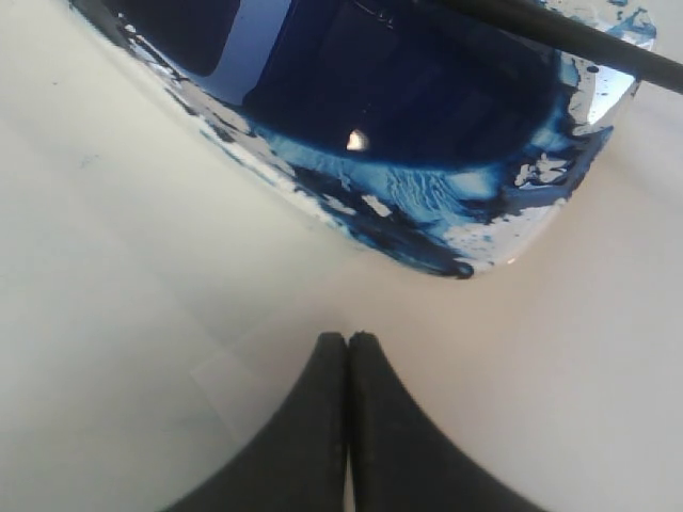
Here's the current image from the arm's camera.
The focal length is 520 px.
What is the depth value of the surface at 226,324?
12.3 cm

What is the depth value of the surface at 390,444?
7.4 cm

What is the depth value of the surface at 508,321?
15.8 cm

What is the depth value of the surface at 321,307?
13.5 cm

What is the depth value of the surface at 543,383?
15.1 cm

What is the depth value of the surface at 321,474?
6.6 cm

